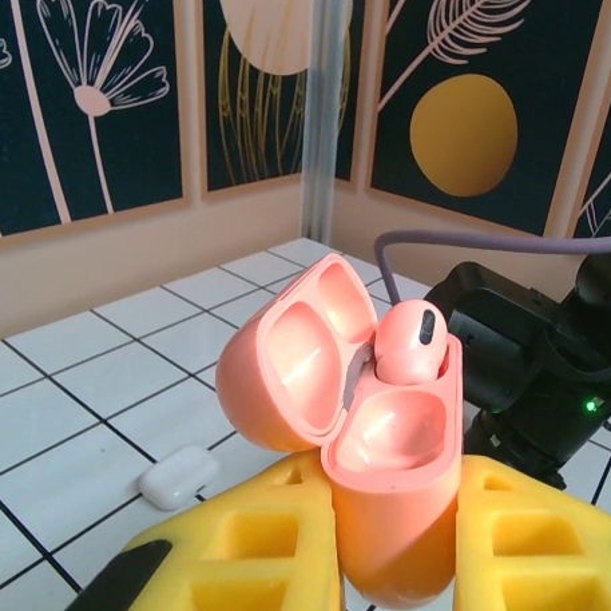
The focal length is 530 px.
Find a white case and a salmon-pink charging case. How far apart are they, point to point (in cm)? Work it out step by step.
White case: pixel (178, 476), depth ≈ 42.4 cm
Salmon-pink charging case: pixel (392, 504), depth ≈ 7.3 cm
Gap in the image plane ≈ 20.4 cm
Depth gap = 42.4 - 7.3 = 35.1 cm
Distance = sqrt(gap in the image plane^2 + depth gap^2) = sqrt(20.4^2 + 35.1^2) = 40.6 cm
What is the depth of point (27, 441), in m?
0.46
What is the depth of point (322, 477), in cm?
7.8
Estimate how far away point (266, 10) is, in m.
0.75
